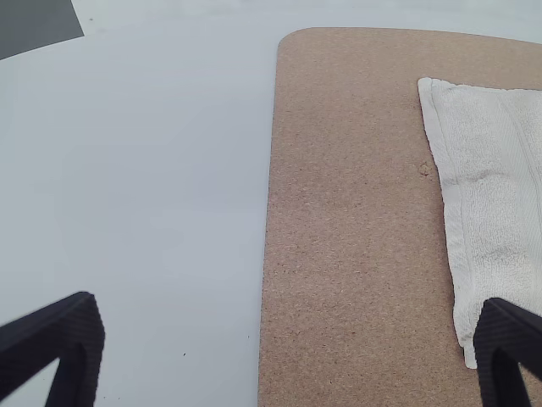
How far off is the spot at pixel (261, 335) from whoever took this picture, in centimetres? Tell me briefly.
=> The range from the camera to the spot at pixel (261, 335) is 29.2 centimetres.
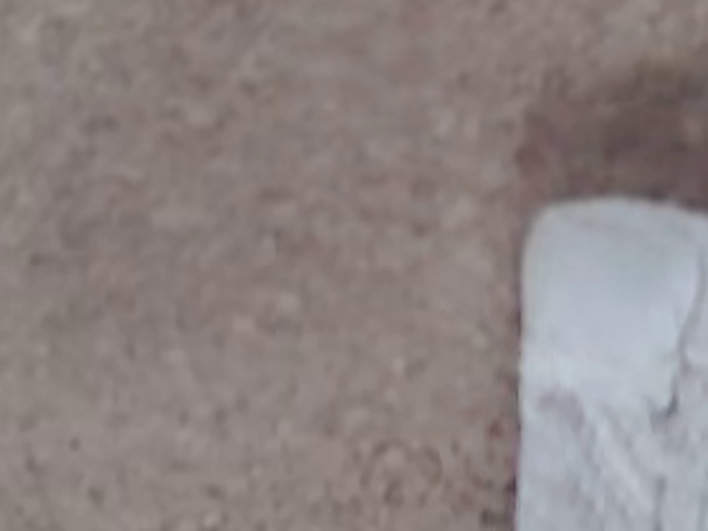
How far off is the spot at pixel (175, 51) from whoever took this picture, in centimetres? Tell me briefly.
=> The range from the camera to the spot at pixel (175, 51) is 10.7 centimetres.
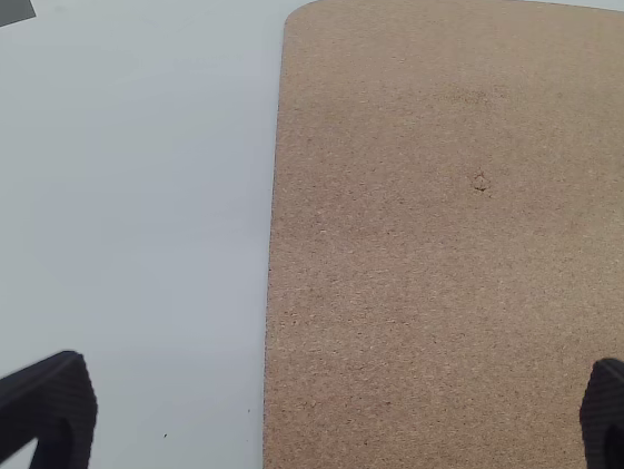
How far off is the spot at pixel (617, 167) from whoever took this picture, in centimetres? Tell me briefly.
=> The range from the camera to the spot at pixel (617, 167) is 34.7 centimetres.
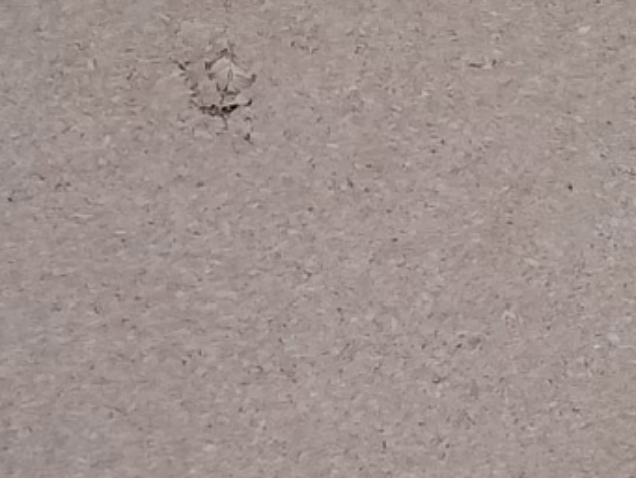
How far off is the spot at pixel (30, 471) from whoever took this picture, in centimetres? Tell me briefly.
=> The range from the camera to the spot at pixel (30, 471) is 19.1 centimetres.
